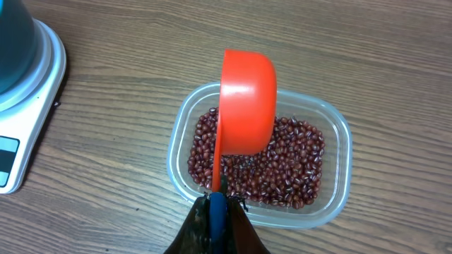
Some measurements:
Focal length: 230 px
Measure how far the scoop is from the gripper's fingertips. Measure in cm. Digits only.
=> 4.4
Give the lateral move that would center the gripper on the scale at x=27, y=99. Measure in cm. Digits only. Count right as positive.
=> -23.9
Is the scale beyond where the jaws end up after a 10cm advance along their pointing direction? (yes/no)
=> yes
